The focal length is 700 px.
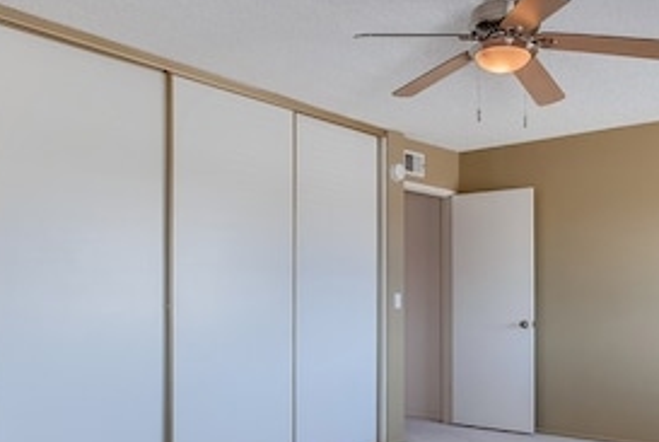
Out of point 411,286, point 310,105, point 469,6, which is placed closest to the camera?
point 469,6

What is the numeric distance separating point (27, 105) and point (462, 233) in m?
3.88

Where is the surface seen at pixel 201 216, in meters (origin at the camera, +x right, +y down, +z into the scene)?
(-0.73, -0.01, 4.24)

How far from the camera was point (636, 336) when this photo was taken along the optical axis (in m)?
5.29

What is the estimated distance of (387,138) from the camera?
5.65m

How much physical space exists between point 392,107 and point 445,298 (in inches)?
86.4

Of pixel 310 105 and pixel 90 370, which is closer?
pixel 90 370

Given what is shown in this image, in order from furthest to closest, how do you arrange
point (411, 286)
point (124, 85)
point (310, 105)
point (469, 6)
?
1. point (411, 286)
2. point (310, 105)
3. point (124, 85)
4. point (469, 6)

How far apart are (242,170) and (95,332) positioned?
1.38 m

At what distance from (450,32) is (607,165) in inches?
106

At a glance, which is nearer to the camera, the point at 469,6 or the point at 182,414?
the point at 469,6

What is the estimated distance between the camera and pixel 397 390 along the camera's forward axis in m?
5.51

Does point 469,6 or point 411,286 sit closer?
point 469,6

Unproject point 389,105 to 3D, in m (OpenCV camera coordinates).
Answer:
(0.43, -0.77, 4.93)

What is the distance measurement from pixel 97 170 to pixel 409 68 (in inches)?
70.1

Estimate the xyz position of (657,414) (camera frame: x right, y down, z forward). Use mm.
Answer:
(2546, 1493, 5116)

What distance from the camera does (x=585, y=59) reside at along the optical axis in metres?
3.89

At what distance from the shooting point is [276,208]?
4711 mm

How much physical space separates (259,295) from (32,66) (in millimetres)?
1817

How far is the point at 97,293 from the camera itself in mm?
3698

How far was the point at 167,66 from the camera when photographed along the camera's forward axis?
411 cm

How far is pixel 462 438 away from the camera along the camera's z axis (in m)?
5.62

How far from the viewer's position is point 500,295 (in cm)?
601
